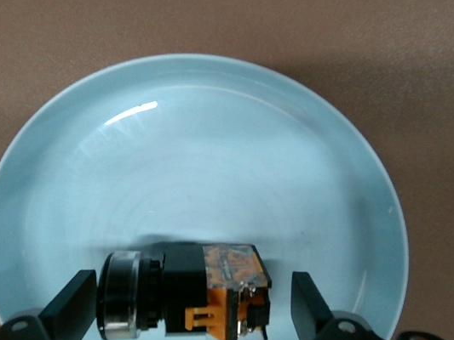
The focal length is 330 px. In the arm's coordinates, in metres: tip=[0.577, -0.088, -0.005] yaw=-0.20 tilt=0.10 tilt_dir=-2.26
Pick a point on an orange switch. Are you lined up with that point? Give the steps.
Orange switch: at (195, 293)
Going straight down, the gripper lands at: (194, 289)
Offset right in the image ≈ 0.005 m
Offset up in the image ≈ 0.020 m
Image right, in the arm's axes = (cos(yaw), sin(yaw)) = (cos(-0.20), sin(-0.20)) = (0.980, -0.199)
Image up, in the arm's axes = (-sin(yaw), cos(yaw)) = (0.199, 0.980)
Move = offset right × image right + offset up × image up = 0.005 × (0.980, -0.199) + 0.020 × (0.199, 0.980) = (0.009, 0.019) m
Target = tip + move = (0.577, -0.088) + (0.009, 0.019) = (0.586, -0.069) m
Length of the move = √(0.009² + 0.019²) = 0.021 m
Lined up (within 0.02 m)? 0.021 ≥ 0.02, so no
